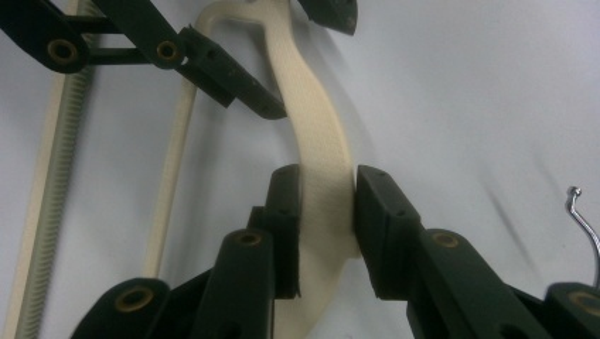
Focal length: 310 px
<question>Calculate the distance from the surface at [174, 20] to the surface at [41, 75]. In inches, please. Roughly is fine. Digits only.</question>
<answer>2</answer>
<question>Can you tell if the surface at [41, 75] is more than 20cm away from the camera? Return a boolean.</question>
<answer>False</answer>
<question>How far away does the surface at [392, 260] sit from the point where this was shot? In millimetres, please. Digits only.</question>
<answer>72</answer>
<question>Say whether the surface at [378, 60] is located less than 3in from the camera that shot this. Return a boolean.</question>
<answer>False</answer>
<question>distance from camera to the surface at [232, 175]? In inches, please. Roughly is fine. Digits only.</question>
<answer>5</answer>
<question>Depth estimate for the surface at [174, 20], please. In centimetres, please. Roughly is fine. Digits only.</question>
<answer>12</answer>
